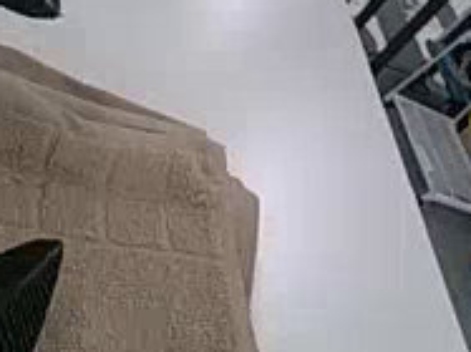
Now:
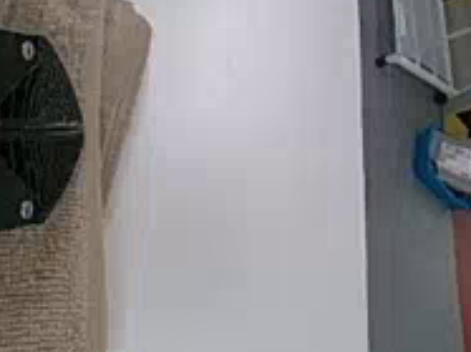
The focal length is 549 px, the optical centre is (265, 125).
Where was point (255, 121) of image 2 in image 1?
[348, 245]
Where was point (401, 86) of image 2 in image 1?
[444, 221]
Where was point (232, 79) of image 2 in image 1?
[321, 213]
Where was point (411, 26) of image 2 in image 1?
[436, 163]
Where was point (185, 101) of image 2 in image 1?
[291, 236]
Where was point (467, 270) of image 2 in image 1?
out of view
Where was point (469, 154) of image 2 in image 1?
out of view
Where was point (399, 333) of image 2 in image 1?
out of view
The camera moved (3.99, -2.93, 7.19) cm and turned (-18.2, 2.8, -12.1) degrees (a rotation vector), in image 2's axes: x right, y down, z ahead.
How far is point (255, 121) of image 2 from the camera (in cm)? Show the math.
Match in image 1: (348, 245)
Lens distortion: small
With the camera's turn undone = (348, 245) rotated by (18.2, -2.8, 12.1) degrees = (311, 81)
Disparity in x = 311 − 255 = 56 px
Pixels from centre = 311 − 265 = 46 px
Depth = (focal length × move right − pixels from centre × move ahead) / disparity = (549 × 3.99 − 46 × 7.19) / 56 = (2190.51 − 330.74) / 56 = 1859.77 / 56 = 33.2 cm
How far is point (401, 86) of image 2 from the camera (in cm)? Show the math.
Match in image 1: (444, 221)
Lens distortion: small
With the camera's turn undone = (444, 221) rotated by (18.2, -2.8, 12.1) degrees = (407, 78)
Disparity in y = 78 − 86 = -8 px, too small to triangulate
Depth ≈ 209.6 cm
